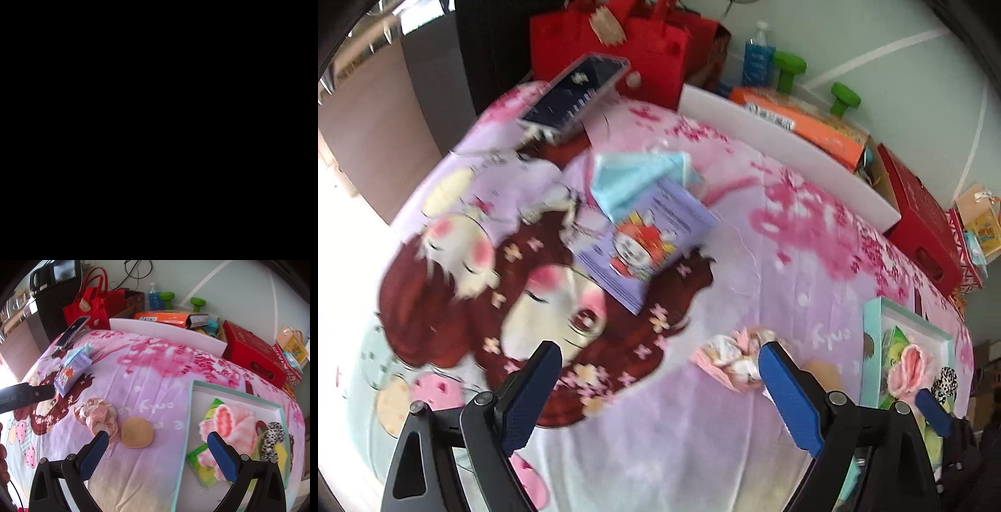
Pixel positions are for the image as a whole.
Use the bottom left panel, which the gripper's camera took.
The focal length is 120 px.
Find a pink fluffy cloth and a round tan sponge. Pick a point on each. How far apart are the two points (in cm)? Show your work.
Pink fluffy cloth: pixel (230, 424), depth ≈ 14.5 cm
Round tan sponge: pixel (137, 432), depth ≈ 16.9 cm
Offset across the image ≈ 13.6 cm
Depth offset = 16.9 − 14.5 = 2.4 cm
Straight-line distance = √(offset across the image² + depth offset²) = √(13.6² + 2.4²) = 13.8 cm
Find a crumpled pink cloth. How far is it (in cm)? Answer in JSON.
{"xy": [99, 416], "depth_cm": 15.5}
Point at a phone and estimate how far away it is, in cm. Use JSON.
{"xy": [73, 331], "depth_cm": 29.9}
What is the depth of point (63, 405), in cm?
19.6
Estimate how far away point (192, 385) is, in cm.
20.5
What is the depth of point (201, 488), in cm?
13.6
